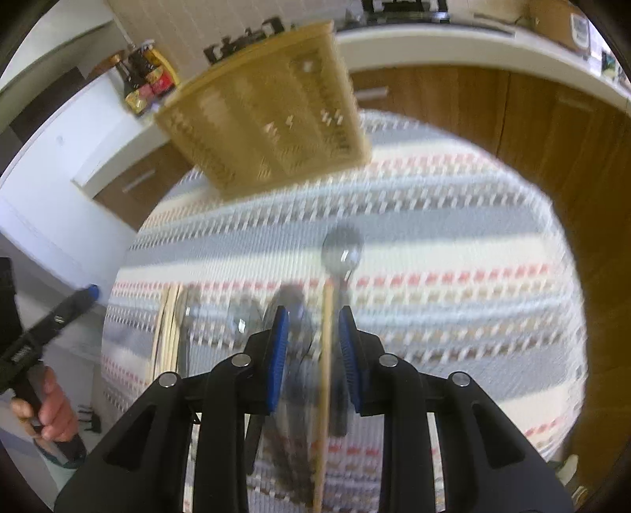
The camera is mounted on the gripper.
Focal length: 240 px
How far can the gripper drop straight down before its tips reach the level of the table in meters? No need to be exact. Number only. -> 0.04
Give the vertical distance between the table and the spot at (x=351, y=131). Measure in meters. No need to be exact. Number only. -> 0.04
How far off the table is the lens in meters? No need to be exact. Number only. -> 0.17
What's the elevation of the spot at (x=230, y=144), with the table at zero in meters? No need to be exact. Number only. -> 0.07
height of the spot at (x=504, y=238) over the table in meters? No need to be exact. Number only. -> 0.00
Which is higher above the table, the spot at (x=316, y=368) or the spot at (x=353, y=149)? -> spot at (x=353, y=149)
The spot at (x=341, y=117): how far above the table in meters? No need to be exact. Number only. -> 0.06
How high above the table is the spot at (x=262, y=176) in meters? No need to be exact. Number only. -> 0.02
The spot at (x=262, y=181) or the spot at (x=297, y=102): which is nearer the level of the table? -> spot at (x=262, y=181)
